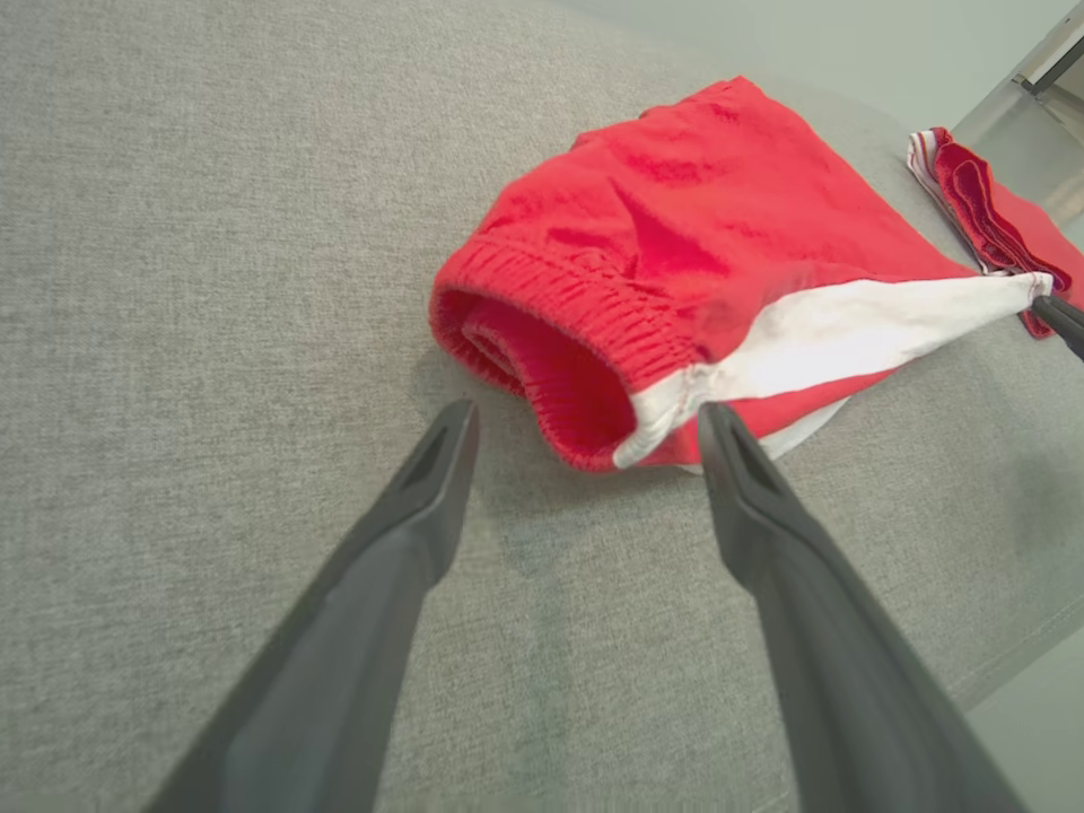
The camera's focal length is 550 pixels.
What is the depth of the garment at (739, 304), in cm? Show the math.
True span ≈ 15.1 cm
Endpoints: (631, 121), (814, 429)
Apparent span = √((814 − 631)² + (429 − 121)²) = 358 px
Depth = focal length × true span ÷ apparent span = 550 × 15.1 ÷ 358 = 23.2 cm
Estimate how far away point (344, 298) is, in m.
0.176
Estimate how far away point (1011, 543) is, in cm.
27.2
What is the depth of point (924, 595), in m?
0.231
